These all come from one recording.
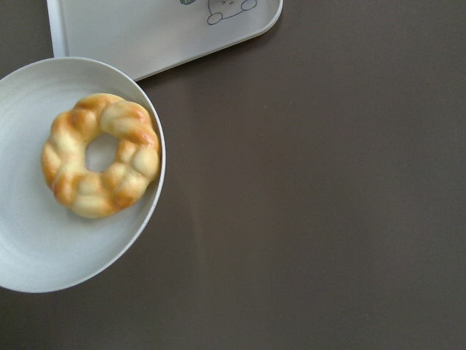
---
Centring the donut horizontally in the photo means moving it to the right.
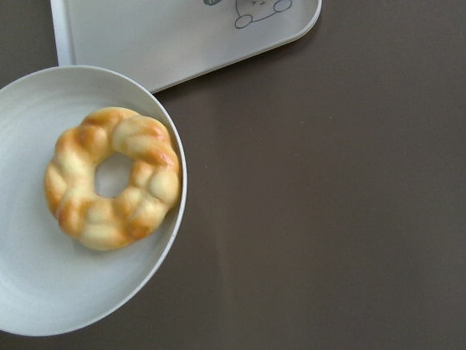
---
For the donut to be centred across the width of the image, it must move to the right.
